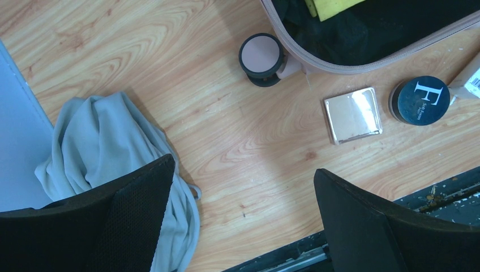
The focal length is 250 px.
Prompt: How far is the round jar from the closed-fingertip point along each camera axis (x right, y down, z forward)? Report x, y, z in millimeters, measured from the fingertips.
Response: [225, -66, 159]

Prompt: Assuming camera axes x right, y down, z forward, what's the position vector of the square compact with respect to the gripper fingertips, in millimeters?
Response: [152, -50, 186]

